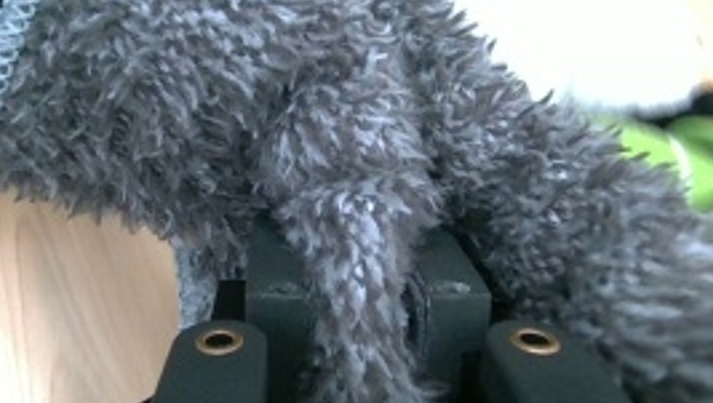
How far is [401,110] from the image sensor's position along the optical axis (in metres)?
0.092

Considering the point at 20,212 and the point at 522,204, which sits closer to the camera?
the point at 522,204

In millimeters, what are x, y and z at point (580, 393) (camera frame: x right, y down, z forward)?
(24, 21, 64)

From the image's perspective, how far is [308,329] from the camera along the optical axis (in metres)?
0.077

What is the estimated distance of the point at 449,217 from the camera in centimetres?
9.8

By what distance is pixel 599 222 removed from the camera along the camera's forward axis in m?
0.091

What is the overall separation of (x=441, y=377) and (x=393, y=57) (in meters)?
0.051

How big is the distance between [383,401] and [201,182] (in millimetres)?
46

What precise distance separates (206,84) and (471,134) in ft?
0.142

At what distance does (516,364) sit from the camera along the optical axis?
0.227 feet

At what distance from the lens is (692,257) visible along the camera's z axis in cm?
8.8

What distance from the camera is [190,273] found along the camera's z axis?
0.104 meters

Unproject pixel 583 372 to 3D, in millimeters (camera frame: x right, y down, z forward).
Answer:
(25, 19, 68)

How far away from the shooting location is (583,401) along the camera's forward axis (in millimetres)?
63

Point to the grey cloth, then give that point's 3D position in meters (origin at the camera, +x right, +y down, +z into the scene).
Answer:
[265, 97], at (-0.015, -0.017, 0.092)

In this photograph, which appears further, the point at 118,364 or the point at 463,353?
the point at 118,364

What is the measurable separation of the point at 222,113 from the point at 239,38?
0.012m

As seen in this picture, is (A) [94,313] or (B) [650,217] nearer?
(B) [650,217]
